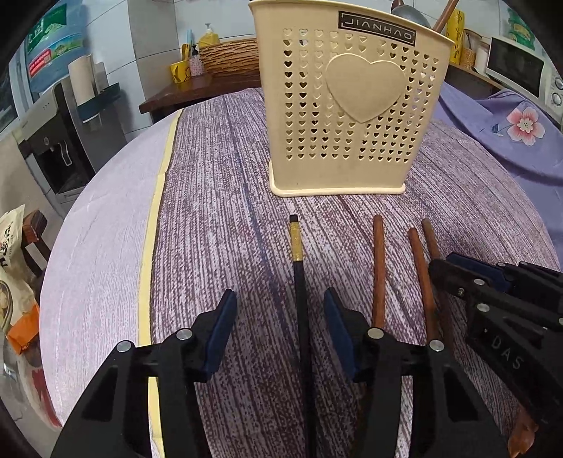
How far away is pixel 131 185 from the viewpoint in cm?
21.1

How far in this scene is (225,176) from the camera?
203mm

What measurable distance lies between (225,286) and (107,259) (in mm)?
122

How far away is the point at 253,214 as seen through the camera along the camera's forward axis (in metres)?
0.173

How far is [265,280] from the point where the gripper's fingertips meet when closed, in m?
0.013

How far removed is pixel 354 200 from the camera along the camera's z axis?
179 mm

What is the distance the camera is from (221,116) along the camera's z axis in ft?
1.010

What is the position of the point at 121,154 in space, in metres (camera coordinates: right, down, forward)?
(-0.267, -0.137, 0.268)

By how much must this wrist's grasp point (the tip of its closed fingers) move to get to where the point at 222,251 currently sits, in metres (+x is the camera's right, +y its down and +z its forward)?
(-0.042, -0.025, 0.021)

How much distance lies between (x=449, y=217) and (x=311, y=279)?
0.156 m

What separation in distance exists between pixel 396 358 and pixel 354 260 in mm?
88

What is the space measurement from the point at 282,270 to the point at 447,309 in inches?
4.83

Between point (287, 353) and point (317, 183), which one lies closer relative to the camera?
point (287, 353)

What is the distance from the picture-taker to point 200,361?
0.065m

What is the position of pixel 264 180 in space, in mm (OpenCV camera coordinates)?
(-16, -54, 200)

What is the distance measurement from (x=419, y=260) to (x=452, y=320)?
0.053 meters

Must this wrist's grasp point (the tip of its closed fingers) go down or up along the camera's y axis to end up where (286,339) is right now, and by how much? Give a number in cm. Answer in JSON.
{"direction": "down", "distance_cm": 2.3}

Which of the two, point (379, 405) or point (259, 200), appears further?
point (259, 200)

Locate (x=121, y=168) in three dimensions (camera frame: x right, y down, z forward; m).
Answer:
(-0.233, -0.100, 0.239)

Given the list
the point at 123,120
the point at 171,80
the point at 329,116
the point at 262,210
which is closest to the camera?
the point at 329,116

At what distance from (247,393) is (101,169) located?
0.371 metres

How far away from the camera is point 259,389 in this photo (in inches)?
3.74

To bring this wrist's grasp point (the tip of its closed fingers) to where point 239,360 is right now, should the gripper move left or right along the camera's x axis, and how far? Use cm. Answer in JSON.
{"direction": "left", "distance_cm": 2.3}

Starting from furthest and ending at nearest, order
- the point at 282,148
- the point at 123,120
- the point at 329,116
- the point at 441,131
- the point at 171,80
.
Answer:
the point at 171,80 > the point at 123,120 > the point at 441,131 > the point at 282,148 > the point at 329,116

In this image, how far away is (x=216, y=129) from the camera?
279 millimetres

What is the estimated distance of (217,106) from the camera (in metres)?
0.334

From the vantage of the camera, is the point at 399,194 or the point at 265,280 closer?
the point at 265,280
